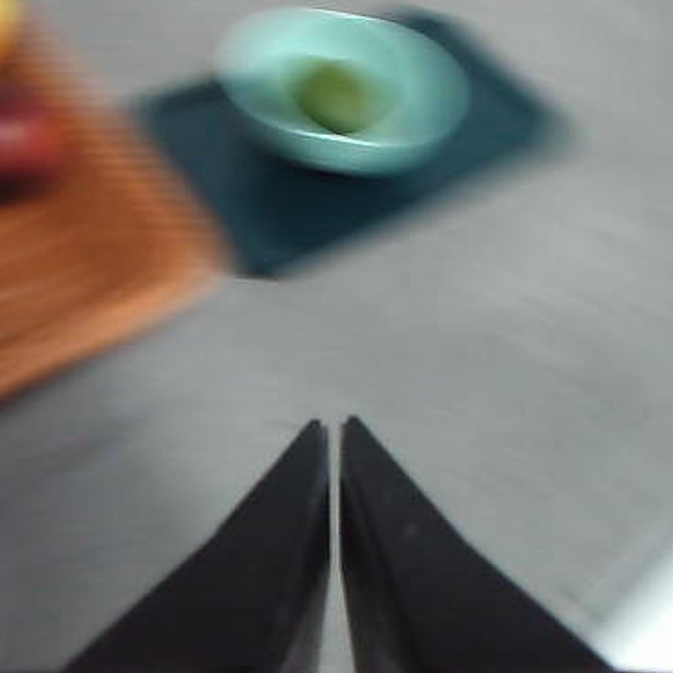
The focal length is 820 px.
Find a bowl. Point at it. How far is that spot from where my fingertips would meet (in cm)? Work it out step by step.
Where the fingertips would meet: pixel (342, 443), depth ~ 12.3 cm
Bowl: pixel (268, 51), depth ~ 53.7 cm
Ahead = object depth - fingertip depth = 53.7 - 12.3 = 41.4 cm
Right of the fingertips ~ -4.5 cm
Down from the fingertips ~ -15.5 cm
Straight-line distance = sqrt(ahead**2 + right**2 + down**2) = sqrt(41.4**2 + (-4.5)**2 + (-15.5)**2) = 44.4 cm
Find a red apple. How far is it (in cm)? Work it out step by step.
Location: (4, 135)
Edge pixels: (6, 82), (6, 195)
Size in pixels = 195 - 82 = 113 px
Real size ~ 6.1 cm
Distance from the camera = focal length * real size / size in pixels = 820 * 6.1 / 113 = 44.3 cm
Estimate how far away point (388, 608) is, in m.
0.080
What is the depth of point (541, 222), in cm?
52.8
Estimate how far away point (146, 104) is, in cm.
54.9
